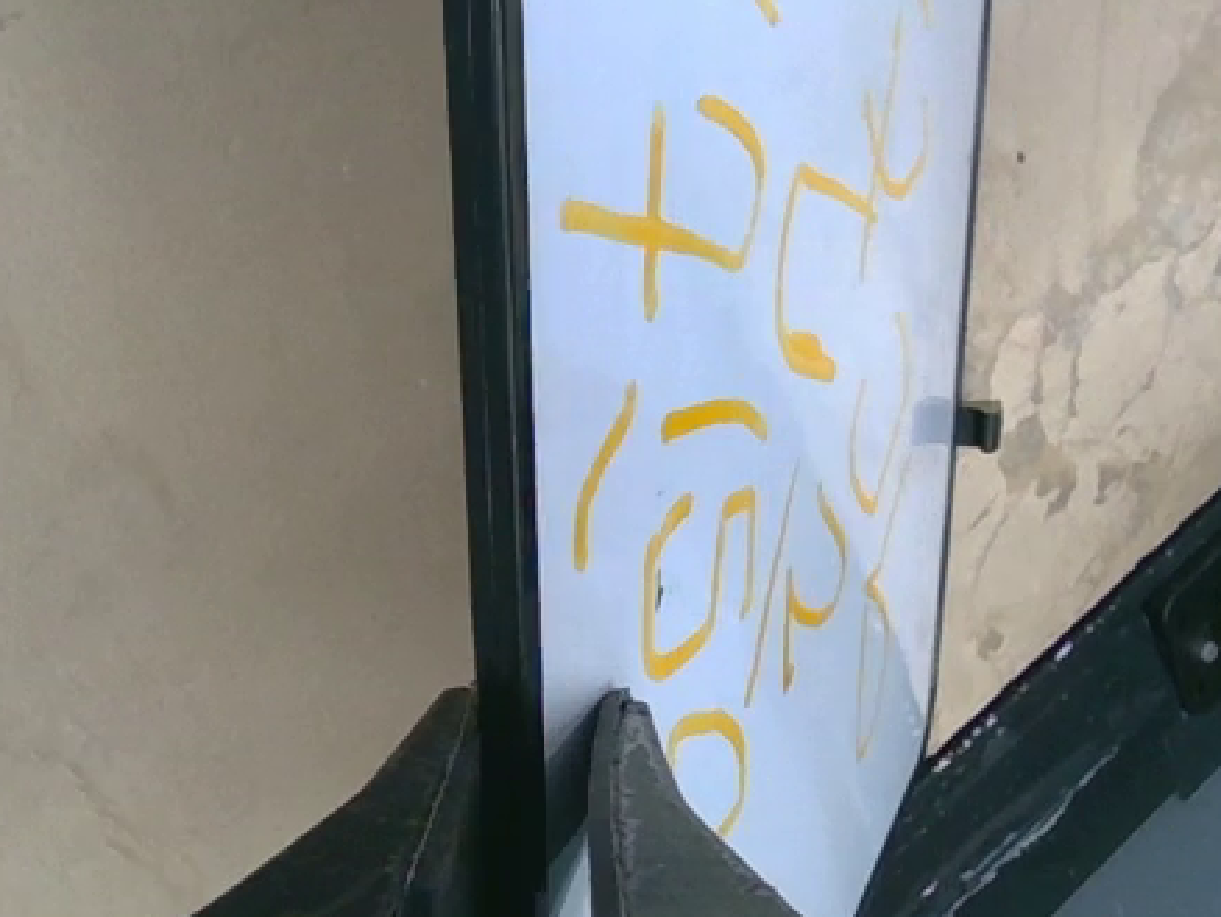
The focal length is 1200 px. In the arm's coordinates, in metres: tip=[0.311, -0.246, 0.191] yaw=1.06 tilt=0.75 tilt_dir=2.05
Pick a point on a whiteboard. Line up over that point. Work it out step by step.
Whiteboard: at (756, 9)
Where the gripper would land: (240, 468)
Gap right in the image ≈ 0.042 m
Gap up in the image ≈ 0.089 m
Image right, in the arm's axes = (cos(yaw), sin(yaw)) = (cos(1.06), sin(1.06)) = (0.489, 0.872)
Image up, in the arm's axes = (-sin(yaw), cos(yaw)) = (-0.872, 0.489)
Move = gap right × image right + gap up × image up = 0.042 × (0.489, 0.872) + 0.089 × (-0.872, 0.489) = (-0.057, 0.080) m
New position = tip + move = (0.311, -0.246) + (-0.057, 0.080) = (0.254, -0.166) m
Distance to move = √((-0.057)² + 0.080²) = 0.098 m
Lined up already (within 0.02 m)? 0.098 ≥ 0.02, so no
